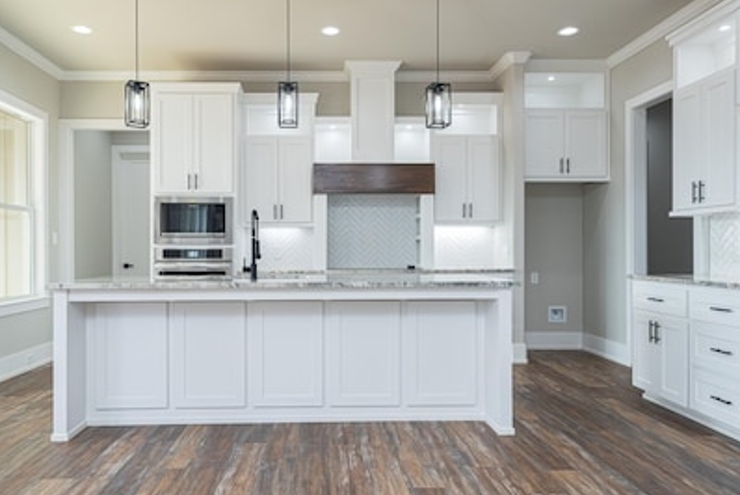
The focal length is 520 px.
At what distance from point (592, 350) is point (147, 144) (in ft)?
19.4

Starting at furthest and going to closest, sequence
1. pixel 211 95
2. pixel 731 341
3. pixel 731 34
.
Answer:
pixel 211 95, pixel 731 34, pixel 731 341

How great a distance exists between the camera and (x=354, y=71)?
5.37 metres

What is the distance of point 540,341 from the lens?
235 inches

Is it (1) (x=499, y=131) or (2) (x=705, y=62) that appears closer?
(2) (x=705, y=62)

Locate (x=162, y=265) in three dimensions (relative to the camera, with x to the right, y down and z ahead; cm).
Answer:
(-203, 17, 497)

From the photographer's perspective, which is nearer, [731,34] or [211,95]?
[731,34]

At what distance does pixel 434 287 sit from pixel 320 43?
2901mm

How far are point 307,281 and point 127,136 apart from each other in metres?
4.70

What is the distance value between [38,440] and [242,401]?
121 centimetres

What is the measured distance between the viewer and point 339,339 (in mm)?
3380

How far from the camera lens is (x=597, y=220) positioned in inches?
225

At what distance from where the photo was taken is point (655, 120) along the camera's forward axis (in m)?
5.57

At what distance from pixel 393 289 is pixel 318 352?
2.16 feet

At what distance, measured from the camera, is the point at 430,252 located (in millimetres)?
5452

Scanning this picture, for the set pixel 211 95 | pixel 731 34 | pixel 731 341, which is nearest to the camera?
pixel 731 341

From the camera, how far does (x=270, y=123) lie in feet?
18.5

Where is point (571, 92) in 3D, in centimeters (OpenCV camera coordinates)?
(219, -170, 587)

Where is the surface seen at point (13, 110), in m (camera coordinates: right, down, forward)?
(-3.37, -1.29, 4.74)

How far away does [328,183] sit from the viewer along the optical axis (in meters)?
5.29

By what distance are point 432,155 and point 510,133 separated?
813 mm

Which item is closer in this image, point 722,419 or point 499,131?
point 722,419

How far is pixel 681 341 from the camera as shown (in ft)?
12.0
